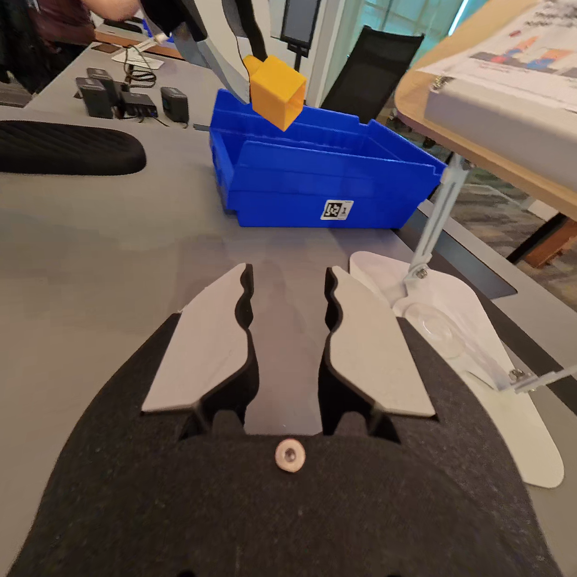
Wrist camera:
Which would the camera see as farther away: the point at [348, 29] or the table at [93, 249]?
The point at [348, 29]
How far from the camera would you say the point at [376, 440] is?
0.052 m
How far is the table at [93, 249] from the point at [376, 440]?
0.283 m
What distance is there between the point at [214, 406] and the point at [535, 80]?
0.229 m
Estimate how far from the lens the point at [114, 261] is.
0.228 m
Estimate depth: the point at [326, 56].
3.961 m
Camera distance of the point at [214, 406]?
0.064 m
